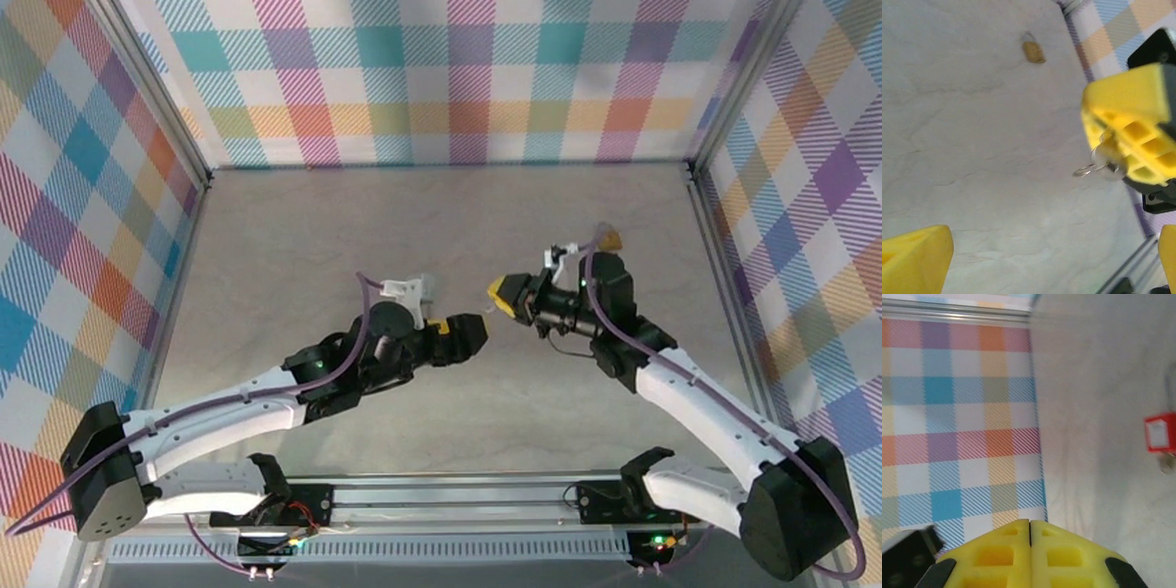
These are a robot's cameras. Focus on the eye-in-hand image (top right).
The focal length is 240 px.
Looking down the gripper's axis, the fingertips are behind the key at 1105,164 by 4 centimeters.
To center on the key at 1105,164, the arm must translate right.
